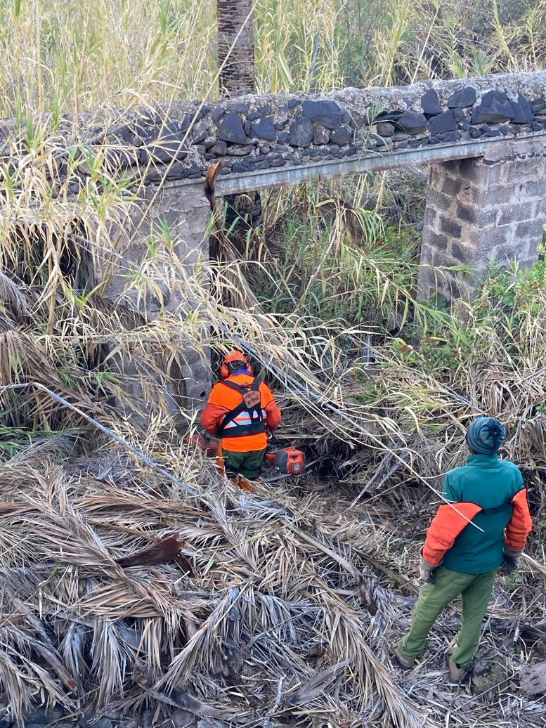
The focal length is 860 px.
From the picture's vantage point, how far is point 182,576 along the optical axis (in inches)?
170

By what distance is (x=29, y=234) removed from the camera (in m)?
5.00

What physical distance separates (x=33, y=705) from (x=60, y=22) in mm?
4518

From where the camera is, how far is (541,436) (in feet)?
17.0

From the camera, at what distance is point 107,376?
506 centimetres

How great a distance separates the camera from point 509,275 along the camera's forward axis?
21.0ft

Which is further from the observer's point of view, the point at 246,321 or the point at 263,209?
the point at 263,209

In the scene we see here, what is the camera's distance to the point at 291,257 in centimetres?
637

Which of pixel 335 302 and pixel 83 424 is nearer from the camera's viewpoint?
pixel 83 424

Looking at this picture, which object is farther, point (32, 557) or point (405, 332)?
point (405, 332)

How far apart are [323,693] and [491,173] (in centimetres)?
398

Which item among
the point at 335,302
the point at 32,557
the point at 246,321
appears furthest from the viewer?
the point at 335,302

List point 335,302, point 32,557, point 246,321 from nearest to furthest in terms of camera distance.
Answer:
point 32,557 → point 246,321 → point 335,302

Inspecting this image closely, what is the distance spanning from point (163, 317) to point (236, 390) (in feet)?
1.95

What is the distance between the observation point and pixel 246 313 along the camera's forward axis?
5.11 metres

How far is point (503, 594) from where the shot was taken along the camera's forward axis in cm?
476

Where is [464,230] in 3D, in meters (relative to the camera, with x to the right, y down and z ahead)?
(1.44, -1.00, 6.58)

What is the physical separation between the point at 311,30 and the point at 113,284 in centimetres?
295

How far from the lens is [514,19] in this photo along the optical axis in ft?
30.1

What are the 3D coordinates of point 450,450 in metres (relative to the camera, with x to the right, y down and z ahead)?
(1.10, 0.54, 5.34)

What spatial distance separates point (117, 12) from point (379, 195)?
7.50ft

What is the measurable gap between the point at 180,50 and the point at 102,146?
196 cm

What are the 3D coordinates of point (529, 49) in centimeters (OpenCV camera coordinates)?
(249, -304, 864)
